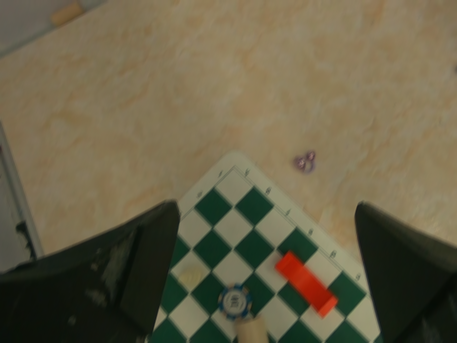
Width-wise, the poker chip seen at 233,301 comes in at 1.6 inches.
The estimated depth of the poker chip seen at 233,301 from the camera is 14.3 inches.
